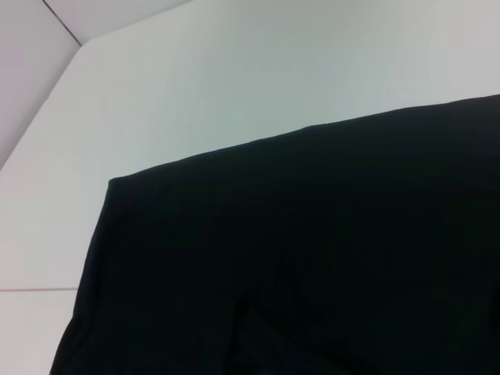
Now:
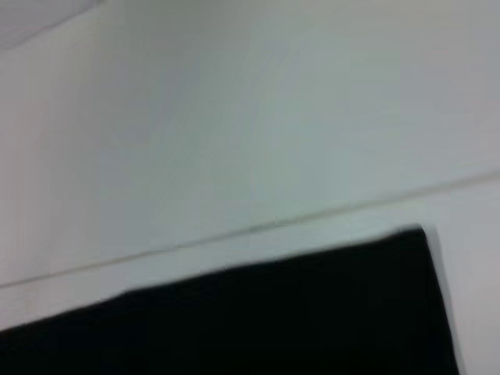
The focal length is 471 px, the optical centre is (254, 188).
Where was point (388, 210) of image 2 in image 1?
out of view
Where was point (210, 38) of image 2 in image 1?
[345, 45]
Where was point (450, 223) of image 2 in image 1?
out of view
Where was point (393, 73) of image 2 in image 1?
out of view
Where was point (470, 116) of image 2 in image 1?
out of view
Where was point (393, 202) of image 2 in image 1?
out of view
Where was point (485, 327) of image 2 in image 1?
out of view
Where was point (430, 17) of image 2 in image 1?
out of view
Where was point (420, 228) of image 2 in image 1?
out of view
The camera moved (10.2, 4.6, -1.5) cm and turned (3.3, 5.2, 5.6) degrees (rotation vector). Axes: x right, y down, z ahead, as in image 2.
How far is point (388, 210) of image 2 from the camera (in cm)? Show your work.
Same point in image 1: out of view, so can't triangulate
Depth ~ 33.9 cm
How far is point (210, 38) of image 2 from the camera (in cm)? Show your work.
Same point in image 1: (345, 45)
Lens distortion: small
Corrected for the turn = (345, 45) rotated by (-3.3, -5.2, -5.6) degrees = (288, 70)
Parallax in x = 288 - 210 = 78 px
Pixels from centre = 288 - 254 = 34 px
Depth = (focal length * move right - pixels from centre * move ahead) / parallax = (471 * 10.2 - 34 * (-1.5)) / 78 = (4804.2 - (-51)) / 78 = 4855.2 / 78 = 62.2 cm
